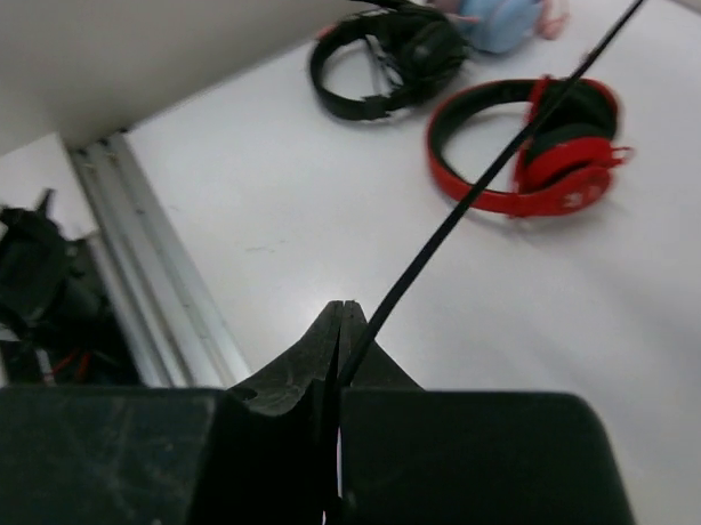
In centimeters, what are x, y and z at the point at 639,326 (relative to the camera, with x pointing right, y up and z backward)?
(24.6, -5.5, -37.2)

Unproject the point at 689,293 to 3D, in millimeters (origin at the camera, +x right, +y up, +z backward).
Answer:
(296, -27, -381)

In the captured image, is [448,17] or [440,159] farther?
[448,17]

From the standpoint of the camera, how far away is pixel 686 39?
53.9cm

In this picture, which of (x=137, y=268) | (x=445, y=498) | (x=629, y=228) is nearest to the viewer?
(x=445, y=498)

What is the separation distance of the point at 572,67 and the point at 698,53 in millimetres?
150

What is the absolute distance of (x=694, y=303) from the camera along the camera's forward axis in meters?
0.376

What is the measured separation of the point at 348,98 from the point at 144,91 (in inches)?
10.93

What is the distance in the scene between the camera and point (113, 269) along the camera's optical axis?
0.469m

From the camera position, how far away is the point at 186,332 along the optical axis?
1.392ft

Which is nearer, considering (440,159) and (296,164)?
(440,159)

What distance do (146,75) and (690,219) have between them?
649 mm

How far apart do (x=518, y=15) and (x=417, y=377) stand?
1.421 ft

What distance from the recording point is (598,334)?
0.373m

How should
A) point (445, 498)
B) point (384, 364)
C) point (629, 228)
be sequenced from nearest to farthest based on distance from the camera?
1. point (445, 498)
2. point (384, 364)
3. point (629, 228)

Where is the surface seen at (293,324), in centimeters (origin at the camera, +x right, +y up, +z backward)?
(-5.1, -5.7, -41.2)

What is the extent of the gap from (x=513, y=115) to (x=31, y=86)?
1.855 feet

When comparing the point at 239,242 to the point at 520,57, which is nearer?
the point at 239,242

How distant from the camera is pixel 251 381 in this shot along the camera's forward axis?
8.3cm

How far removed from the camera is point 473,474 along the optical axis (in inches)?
1.19

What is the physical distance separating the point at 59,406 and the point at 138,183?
0.559 meters

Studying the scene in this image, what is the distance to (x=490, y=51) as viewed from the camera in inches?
21.49

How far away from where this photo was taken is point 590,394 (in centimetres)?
35.0
